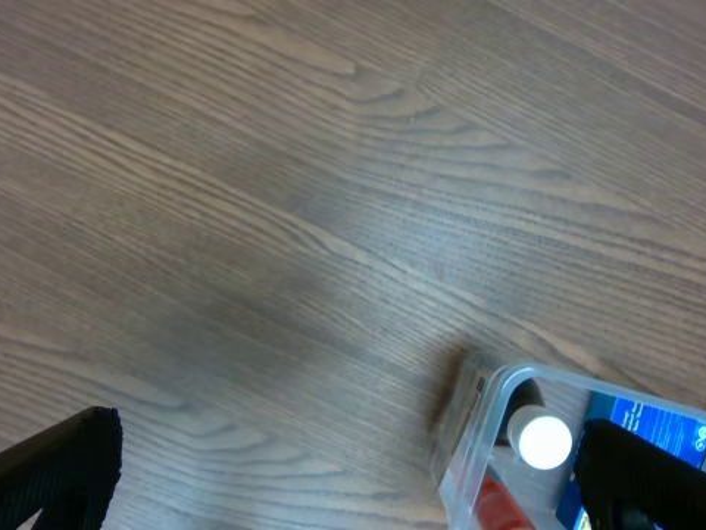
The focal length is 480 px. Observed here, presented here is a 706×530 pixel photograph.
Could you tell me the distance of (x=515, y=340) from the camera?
0.38 m

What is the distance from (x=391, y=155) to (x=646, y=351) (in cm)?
25.8

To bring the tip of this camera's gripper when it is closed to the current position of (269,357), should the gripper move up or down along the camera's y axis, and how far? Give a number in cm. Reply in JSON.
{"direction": "down", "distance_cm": 3.5}

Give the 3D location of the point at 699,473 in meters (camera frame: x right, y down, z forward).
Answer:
(0.051, 0.031, 0.070)

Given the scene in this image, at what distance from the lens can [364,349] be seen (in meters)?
0.37

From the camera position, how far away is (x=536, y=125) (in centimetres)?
37.0

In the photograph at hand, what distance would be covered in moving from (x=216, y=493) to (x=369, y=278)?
0.20 metres

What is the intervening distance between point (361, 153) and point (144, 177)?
16.0 cm

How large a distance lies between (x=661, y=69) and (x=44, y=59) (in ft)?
1.53

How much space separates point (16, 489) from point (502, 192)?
35.5 centimetres

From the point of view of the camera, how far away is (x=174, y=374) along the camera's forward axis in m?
0.35

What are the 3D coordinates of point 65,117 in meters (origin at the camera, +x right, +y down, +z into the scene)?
(-0.209, -0.107, 0.343)

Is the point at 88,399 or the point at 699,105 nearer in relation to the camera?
the point at 88,399

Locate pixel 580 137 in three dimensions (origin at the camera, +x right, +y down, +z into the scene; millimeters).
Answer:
(177, -99, 373)

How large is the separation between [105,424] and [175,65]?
32.4 centimetres

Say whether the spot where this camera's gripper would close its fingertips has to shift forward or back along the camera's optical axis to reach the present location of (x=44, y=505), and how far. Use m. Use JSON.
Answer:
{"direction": "back", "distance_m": 0.022}

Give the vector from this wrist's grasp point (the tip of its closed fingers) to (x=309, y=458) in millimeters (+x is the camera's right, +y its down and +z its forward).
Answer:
(-31, 115, 271)

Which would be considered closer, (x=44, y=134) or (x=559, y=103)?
(x=44, y=134)

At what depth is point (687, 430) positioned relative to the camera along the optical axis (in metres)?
0.35

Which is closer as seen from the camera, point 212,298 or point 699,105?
point 212,298

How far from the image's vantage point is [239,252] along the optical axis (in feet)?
1.17

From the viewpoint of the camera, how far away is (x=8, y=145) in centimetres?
34.0

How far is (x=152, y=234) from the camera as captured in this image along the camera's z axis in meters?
0.35

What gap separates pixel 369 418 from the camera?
0.37 metres

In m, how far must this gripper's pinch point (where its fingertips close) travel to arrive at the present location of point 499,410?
0.20
